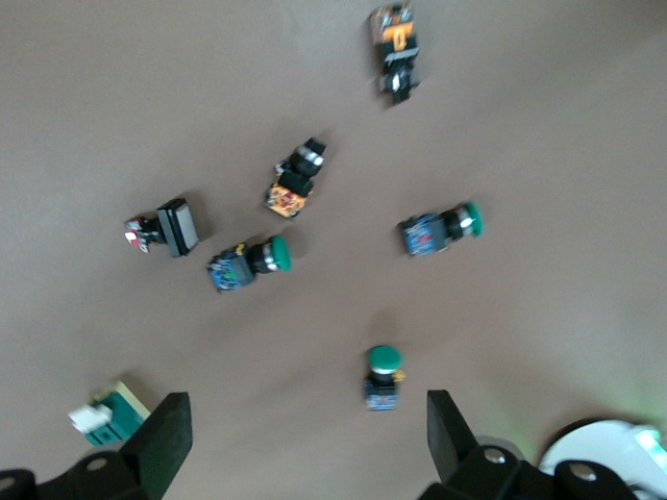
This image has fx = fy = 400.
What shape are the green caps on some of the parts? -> Round
So how far away from us is the point at column 247, row 214 in this picture? Give it in millimetres. Say it as you would aloud. -> four hundred seven millimetres
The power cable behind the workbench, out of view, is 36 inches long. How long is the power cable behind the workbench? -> The power cable behind the workbench is 36 inches long.
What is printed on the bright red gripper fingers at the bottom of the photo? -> The gripper fingers are black, not red.
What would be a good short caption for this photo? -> Small electrical parts scattered below a gripper
What is the depth value of the point at column 379, row 374? Give it in millimetres. Say it as you would aloud. -> four hundred seventy-one millimetres
How far is the point at column 237, row 344 from where the picture was taken? Give it in millimetres. Say it as you would aloud. -> four hundred sixty-five millimetres
